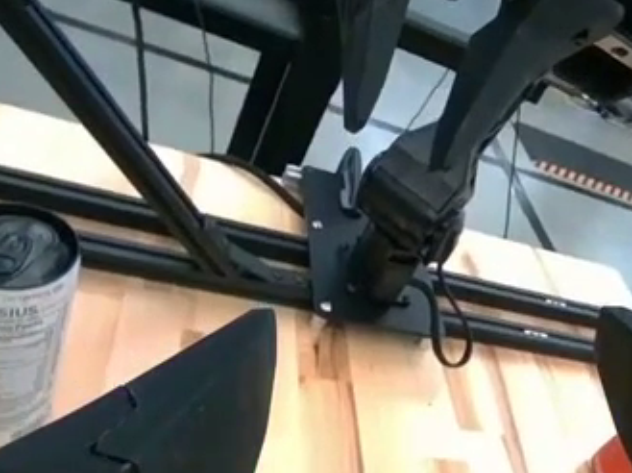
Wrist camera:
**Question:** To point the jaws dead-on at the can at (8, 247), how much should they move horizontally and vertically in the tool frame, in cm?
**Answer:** It's 17.9 cm left and 5.1 cm down in the gripper's frame.

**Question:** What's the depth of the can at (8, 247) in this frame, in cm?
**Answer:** The can at (8, 247) sits about 27.6 cm away.

